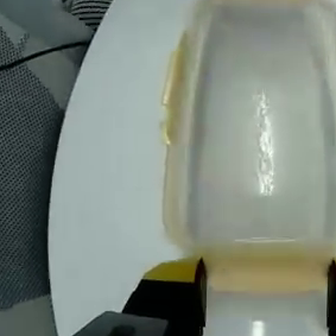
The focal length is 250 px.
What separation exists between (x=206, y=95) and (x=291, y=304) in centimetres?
17.2

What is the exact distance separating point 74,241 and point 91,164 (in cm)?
7.2

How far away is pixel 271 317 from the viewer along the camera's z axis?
148 millimetres

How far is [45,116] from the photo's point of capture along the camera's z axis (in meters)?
0.255

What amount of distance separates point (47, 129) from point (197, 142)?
17.6cm

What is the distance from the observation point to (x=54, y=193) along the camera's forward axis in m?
0.235

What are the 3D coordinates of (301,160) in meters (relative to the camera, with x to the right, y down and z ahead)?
(0.091, -0.004, 0.156)

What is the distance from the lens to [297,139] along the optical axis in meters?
0.160

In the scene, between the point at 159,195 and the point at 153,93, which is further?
the point at 153,93

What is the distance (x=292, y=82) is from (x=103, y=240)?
20.2cm

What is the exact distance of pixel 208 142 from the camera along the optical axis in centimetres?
18.3

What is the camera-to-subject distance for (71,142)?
239 millimetres

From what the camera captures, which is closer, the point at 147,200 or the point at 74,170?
the point at 147,200

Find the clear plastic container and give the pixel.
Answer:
[264,122]

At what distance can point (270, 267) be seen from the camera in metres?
0.109

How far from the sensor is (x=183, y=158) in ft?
0.619

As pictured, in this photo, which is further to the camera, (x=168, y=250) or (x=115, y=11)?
(x=115, y=11)

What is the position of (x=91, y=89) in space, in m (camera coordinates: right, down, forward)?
(-0.085, -0.076, 0.246)
